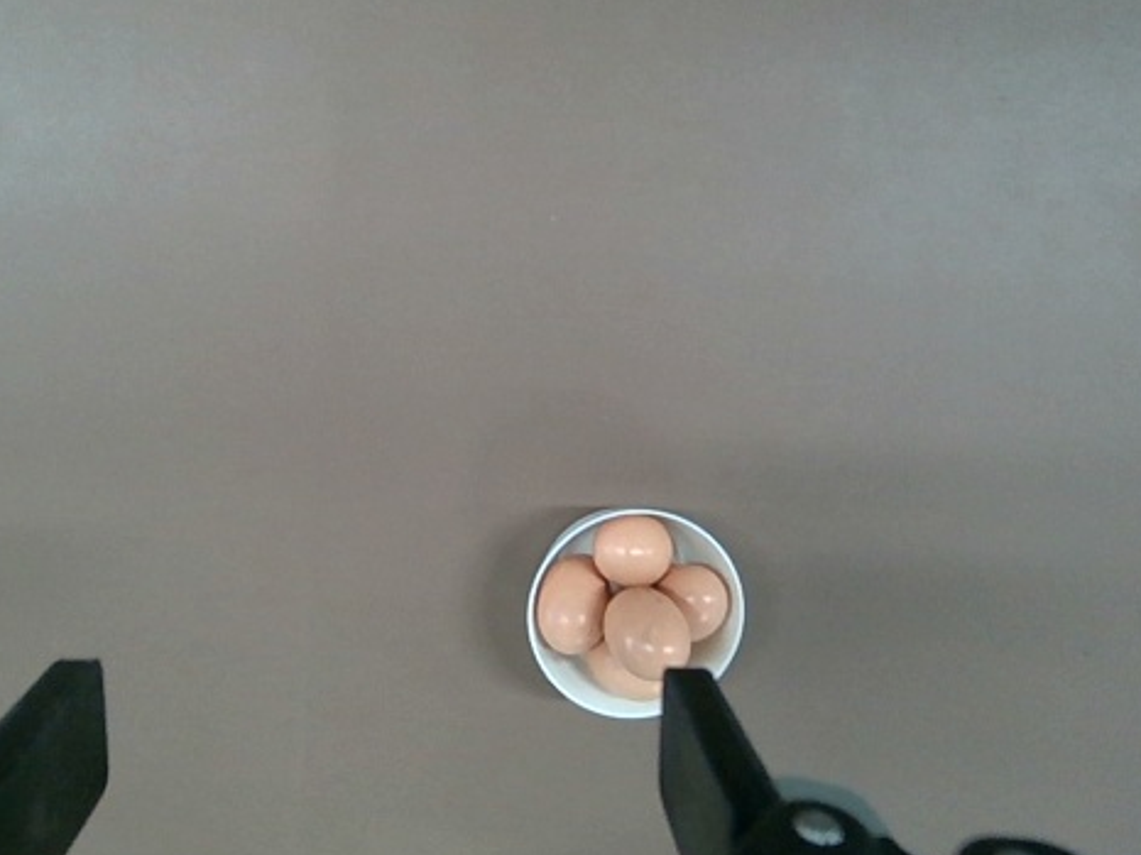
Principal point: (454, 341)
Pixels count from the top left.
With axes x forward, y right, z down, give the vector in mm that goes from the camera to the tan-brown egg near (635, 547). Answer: (508, 97, 110)
